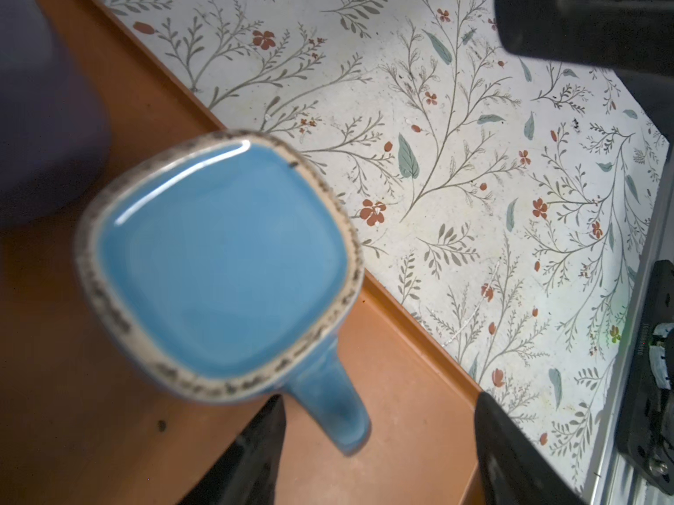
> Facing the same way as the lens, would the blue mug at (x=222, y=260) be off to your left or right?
left
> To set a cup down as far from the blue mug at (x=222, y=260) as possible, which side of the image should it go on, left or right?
right
